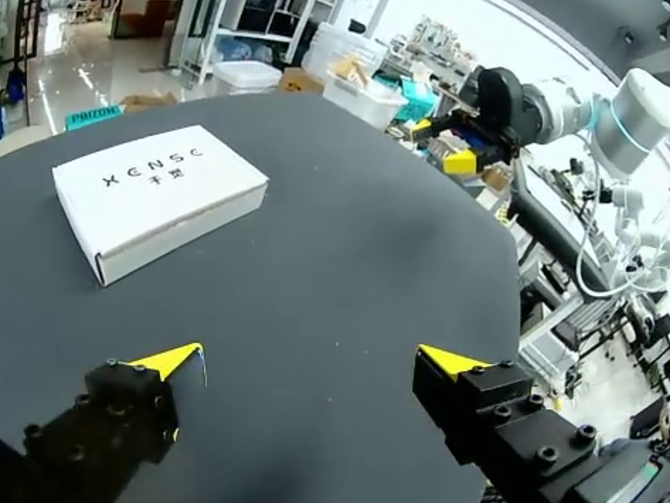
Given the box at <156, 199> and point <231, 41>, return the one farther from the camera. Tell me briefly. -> The farther one is point <231, 41>.
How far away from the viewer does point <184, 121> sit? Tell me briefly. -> It's roughly 403 mm from the lens.
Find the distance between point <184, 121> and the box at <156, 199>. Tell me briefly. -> My estimate is 255 mm.
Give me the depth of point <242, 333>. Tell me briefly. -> Close to 224 mm.
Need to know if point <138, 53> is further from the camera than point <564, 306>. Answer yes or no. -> Yes.
